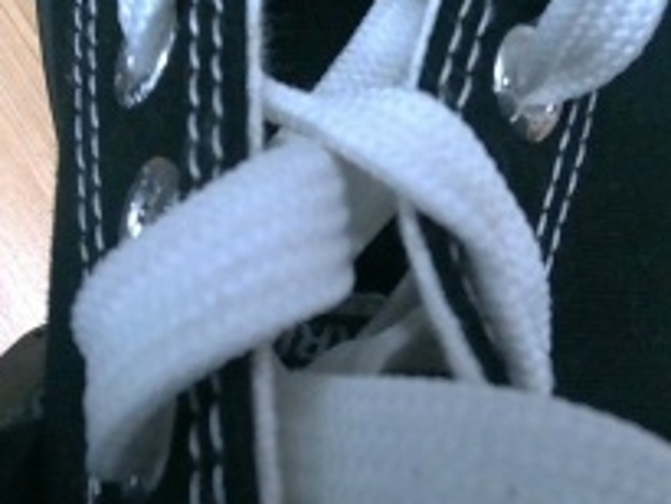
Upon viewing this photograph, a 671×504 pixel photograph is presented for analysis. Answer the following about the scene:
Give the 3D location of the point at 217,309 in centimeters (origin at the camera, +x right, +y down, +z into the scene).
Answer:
(-0.8, 0.4, 5.1)

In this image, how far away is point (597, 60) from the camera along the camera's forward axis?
6.6 centimetres

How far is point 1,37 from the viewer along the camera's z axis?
0.263 m

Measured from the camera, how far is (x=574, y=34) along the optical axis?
0.065 metres

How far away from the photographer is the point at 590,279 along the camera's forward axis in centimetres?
7.2

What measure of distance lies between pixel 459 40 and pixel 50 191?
21.5 cm

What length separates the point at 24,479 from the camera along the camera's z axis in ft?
0.209

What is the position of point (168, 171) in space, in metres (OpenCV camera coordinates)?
(-0.013, -0.006, 0.058)

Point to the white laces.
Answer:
[410,472]

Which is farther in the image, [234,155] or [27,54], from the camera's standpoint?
[27,54]

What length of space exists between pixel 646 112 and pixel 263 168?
4.1cm

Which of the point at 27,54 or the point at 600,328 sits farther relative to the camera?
the point at 27,54

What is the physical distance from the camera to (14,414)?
0.066 m

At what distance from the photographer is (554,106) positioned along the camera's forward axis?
0.225 ft

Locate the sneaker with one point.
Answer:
(378, 322)

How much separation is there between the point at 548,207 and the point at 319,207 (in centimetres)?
2.8

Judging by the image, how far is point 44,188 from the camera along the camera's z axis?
0.820 feet

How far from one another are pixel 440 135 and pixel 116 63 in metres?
0.027

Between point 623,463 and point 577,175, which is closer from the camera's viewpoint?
point 623,463
